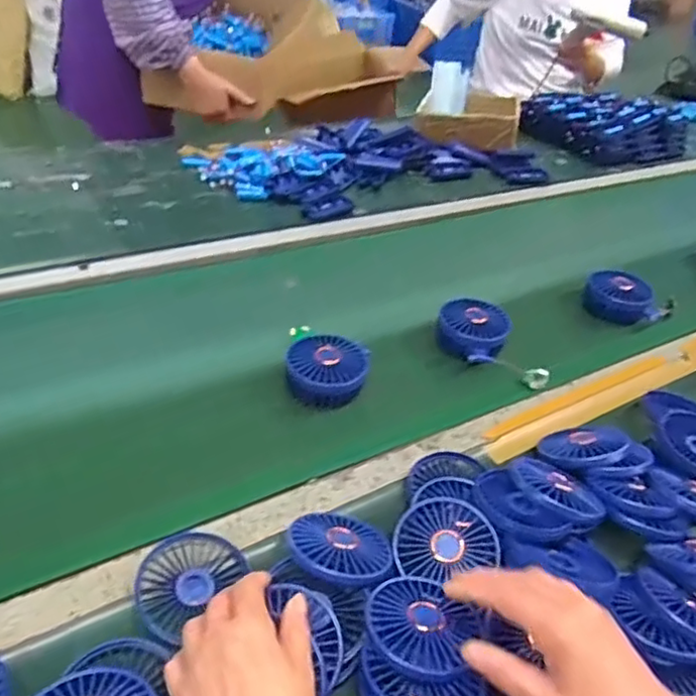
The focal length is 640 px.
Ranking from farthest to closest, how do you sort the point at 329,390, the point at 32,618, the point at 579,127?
the point at 579,127 > the point at 329,390 > the point at 32,618

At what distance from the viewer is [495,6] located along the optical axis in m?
1.55

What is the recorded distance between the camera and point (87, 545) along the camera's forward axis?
0.68 metres

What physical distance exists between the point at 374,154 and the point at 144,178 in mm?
388

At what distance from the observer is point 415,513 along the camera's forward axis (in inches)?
21.72

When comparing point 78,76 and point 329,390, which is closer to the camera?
point 329,390

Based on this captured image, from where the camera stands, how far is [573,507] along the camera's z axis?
547 millimetres

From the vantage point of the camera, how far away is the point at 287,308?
0.87 metres

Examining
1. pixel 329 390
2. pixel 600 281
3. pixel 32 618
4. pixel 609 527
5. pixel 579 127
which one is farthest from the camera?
pixel 579 127

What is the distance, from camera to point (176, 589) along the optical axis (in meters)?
0.49

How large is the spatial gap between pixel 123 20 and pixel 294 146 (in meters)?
0.44

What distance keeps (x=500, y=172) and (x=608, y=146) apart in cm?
27.4

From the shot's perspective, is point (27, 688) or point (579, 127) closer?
point (27, 688)

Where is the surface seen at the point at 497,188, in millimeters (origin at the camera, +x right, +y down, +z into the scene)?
(274, -292, 1178)

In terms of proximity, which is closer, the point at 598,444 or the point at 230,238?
the point at 598,444

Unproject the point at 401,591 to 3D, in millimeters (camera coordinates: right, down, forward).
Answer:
(41, 184, 488)

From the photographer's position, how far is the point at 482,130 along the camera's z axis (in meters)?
1.18

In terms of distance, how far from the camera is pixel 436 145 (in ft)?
3.83

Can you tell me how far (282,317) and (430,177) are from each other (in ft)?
1.48

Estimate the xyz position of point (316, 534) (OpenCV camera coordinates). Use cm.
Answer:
(-2.6, 15.0, 52.1)

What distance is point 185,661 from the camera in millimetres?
419

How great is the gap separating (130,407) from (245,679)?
42.8cm

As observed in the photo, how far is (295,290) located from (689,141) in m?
1.00
